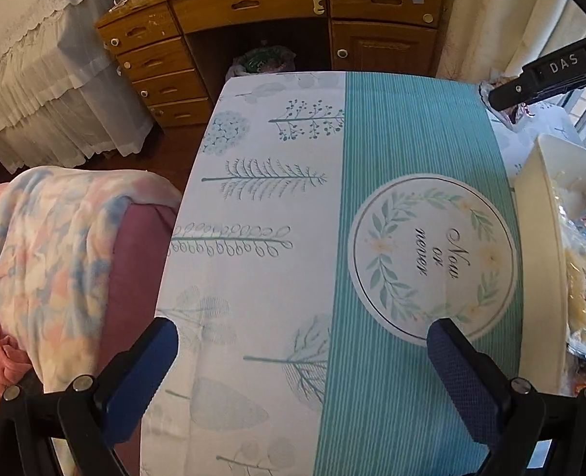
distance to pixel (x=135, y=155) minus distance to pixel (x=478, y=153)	95.8 cm.
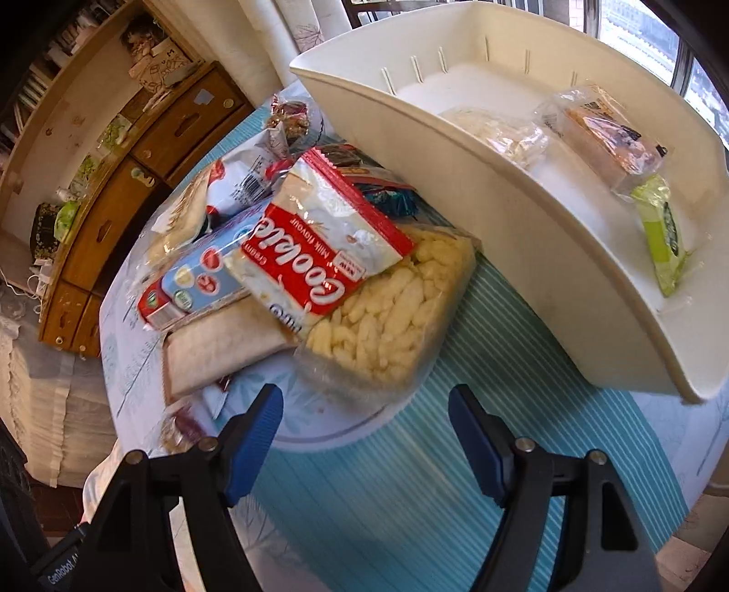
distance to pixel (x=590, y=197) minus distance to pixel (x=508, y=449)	6.7 cm.
